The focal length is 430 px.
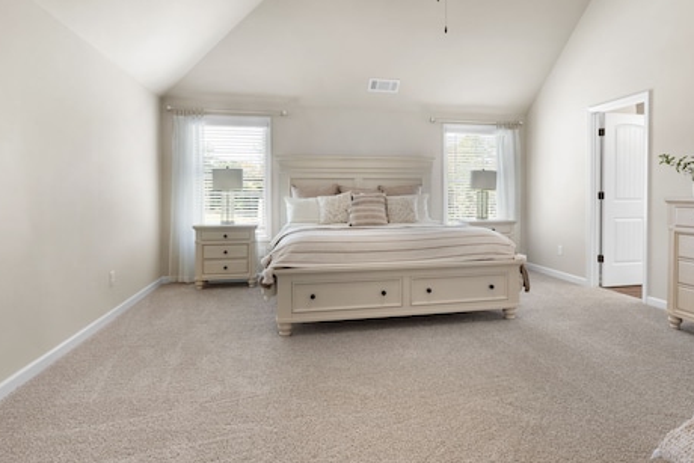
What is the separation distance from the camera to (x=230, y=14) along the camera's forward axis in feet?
13.8

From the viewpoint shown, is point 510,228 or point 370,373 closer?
point 370,373

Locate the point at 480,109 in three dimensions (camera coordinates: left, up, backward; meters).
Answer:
(-1.91, 1.74, -5.83)

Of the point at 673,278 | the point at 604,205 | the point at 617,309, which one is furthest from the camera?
the point at 604,205

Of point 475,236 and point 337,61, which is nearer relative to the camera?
point 475,236

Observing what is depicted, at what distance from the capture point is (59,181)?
3.03 m

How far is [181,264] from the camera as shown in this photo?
5458 mm

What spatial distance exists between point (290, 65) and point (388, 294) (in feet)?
10.3

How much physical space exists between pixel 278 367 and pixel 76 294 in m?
1.62

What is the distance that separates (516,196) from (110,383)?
5.13 meters

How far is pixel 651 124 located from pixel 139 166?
16.7 ft

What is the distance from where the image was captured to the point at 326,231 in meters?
3.75

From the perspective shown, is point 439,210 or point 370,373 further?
point 439,210

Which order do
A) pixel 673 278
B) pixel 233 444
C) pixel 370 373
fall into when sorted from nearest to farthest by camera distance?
pixel 233 444, pixel 370 373, pixel 673 278

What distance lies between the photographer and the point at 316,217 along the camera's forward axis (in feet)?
16.7

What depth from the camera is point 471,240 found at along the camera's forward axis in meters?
3.57

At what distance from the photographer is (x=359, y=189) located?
5.53 m

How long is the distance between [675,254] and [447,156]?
127 inches

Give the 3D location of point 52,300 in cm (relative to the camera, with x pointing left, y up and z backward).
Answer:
(186, -43, -298)

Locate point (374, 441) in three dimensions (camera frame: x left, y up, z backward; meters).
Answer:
(-0.13, -0.91, -1.94)

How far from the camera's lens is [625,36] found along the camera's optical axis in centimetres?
399

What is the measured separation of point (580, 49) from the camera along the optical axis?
4.66 metres

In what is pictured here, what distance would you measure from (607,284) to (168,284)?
5.15 metres
